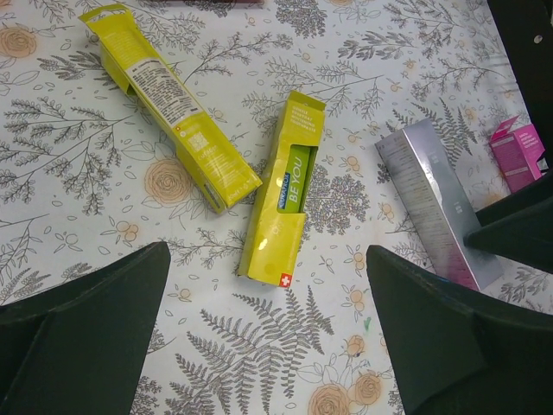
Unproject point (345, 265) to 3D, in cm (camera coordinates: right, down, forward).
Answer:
(7.1, 5.2, 31.8)

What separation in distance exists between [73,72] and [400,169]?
30.6cm

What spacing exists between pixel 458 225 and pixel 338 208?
0.112 meters

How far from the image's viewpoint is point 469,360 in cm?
7.3

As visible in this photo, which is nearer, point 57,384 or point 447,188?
point 57,384

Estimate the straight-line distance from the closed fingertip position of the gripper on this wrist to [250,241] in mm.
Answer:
123

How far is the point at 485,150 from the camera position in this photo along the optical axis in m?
0.401

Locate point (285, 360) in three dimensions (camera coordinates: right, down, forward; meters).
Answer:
(0.013, 0.127, 0.286)

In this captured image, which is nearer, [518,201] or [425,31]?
[518,201]

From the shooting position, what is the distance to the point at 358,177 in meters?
0.340

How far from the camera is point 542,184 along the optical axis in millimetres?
311

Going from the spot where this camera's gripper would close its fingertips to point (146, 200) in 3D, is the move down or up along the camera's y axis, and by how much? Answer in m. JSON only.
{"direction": "up", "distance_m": 0.026}

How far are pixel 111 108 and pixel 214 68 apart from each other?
0.099 meters

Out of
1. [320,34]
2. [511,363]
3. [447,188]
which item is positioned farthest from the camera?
[320,34]

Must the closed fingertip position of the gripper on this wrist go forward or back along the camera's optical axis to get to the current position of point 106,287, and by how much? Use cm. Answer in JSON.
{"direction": "back", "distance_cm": 5.4}

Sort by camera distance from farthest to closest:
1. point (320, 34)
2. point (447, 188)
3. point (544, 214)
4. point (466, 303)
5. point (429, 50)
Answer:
point (429, 50)
point (320, 34)
point (447, 188)
point (544, 214)
point (466, 303)

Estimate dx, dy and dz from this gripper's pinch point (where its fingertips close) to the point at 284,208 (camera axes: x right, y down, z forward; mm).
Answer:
(14, -20, 129)

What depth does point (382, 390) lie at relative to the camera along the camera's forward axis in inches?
12.13

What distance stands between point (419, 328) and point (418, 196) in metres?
0.258

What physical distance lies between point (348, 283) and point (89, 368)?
0.261 metres

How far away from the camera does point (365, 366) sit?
0.307 m

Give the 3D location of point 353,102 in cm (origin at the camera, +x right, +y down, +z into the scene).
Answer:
(8.8, -11.3, 35.4)

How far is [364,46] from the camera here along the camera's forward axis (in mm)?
372

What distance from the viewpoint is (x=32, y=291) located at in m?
0.239

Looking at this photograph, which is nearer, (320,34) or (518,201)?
(518,201)

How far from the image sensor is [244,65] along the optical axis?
0.322 m

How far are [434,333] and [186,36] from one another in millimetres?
316
